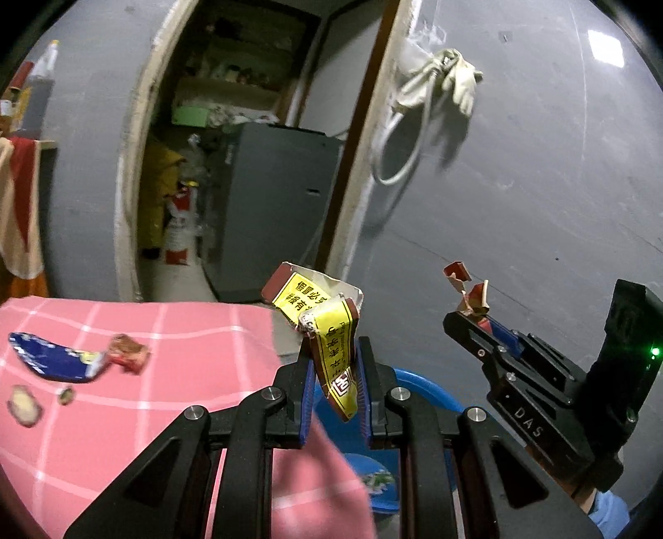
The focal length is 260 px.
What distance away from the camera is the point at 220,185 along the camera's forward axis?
3.390ft

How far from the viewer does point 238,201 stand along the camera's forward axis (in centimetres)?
95.3

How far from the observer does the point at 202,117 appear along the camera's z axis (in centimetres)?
125.1

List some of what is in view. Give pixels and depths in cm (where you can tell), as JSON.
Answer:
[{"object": "red scrap", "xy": [128, 352], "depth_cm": 18.2}, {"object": "cup scrap", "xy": [473, 292]}, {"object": "blue wrapper", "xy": [54, 361]}, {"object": "pink checked table", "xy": [173, 331], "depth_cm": 26.4}]

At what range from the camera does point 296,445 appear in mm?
63

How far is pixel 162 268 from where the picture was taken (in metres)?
1.28

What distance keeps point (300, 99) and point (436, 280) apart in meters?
1.63

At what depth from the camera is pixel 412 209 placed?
0.79 metres

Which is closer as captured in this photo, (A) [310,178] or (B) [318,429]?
(B) [318,429]

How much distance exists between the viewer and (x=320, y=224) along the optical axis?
1250 millimetres

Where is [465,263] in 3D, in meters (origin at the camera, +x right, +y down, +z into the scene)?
(0.370, -0.044, 0.643)

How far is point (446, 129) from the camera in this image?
2.119 ft

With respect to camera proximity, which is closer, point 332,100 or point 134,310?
point 134,310

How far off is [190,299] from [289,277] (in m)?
1.23

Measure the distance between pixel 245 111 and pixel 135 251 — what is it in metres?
1.50

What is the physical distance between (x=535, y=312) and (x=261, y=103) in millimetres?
2031

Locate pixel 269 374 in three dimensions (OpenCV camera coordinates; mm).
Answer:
(-65, 98, 245)

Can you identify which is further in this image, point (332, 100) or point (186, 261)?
point (186, 261)
